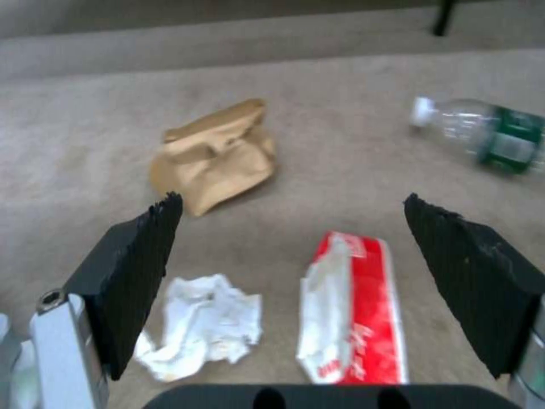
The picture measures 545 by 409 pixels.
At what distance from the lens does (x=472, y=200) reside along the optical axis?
36.4cm

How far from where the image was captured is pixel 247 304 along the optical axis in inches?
11.91

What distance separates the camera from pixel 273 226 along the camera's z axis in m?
0.357

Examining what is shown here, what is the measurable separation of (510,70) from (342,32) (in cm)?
31.7

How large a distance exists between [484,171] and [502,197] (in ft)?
0.123

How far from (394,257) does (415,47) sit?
39.6 centimetres

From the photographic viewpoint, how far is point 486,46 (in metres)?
0.551

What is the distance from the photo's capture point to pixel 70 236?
363mm

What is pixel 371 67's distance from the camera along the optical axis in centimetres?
52.6

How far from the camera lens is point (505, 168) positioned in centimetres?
37.3

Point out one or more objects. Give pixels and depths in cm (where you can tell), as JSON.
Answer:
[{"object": "clear plastic bottle", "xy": [482, 133]}, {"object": "crumpled white tissue", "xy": [198, 324], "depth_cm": 28.7}, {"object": "red-and-white wrapper", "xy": [355, 310], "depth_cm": 26.8}, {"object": "creased brown paper bag", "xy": [213, 156], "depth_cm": 36.5}]

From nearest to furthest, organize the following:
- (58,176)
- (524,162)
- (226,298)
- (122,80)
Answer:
(226,298) → (524,162) → (58,176) → (122,80)

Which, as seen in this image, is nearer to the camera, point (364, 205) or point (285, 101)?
point (364, 205)

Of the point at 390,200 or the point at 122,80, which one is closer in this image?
the point at 390,200

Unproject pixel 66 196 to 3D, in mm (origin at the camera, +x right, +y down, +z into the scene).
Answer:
(-299, -10, 396)

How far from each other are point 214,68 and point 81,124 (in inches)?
9.73

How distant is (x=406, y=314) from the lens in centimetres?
29.6

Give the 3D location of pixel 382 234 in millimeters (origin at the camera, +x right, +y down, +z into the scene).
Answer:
(139, 27, 347)
